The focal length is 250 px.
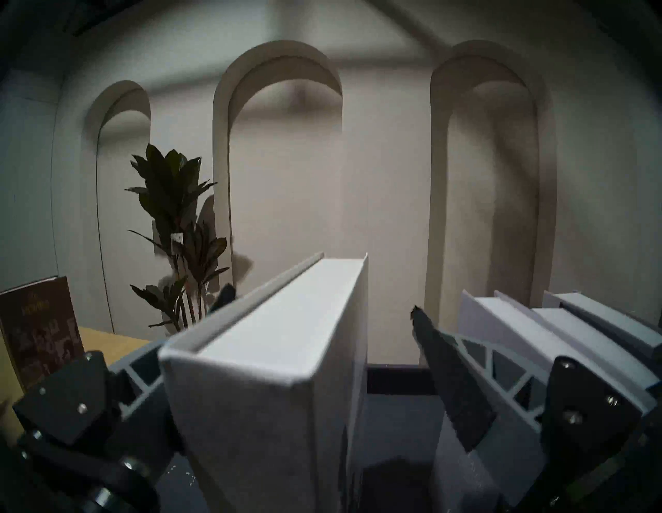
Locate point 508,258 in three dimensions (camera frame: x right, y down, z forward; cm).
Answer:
(118.1, 1.2, 153.8)

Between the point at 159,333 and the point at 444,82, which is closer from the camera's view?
the point at 444,82

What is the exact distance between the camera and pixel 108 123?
67.46 inches

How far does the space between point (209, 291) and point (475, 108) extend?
208.5cm

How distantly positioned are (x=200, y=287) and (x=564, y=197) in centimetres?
229.6

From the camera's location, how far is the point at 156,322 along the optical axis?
1.91 m

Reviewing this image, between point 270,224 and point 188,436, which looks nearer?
point 188,436

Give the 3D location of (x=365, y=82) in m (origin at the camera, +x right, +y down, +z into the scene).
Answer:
(0.211, -0.975, 1.315)

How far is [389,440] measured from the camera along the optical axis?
0.31 m

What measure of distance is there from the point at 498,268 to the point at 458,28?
1508 mm

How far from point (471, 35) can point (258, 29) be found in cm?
128.4

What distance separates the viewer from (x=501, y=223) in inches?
59.60

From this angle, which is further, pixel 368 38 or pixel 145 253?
pixel 145 253

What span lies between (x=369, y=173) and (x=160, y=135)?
137.4 cm

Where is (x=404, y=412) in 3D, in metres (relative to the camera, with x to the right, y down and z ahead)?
(0.117, 0.238, 0.362)

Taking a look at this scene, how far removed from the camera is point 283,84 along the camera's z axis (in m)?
1.54

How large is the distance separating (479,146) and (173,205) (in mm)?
1876

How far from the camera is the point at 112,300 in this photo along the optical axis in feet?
6.42

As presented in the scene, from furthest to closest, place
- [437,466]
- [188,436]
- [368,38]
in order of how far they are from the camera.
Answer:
[368,38]
[437,466]
[188,436]

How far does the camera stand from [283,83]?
154.4 cm

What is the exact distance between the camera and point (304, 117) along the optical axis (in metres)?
1.56

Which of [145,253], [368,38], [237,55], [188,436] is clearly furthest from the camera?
[145,253]

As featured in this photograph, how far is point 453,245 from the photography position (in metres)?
1.57
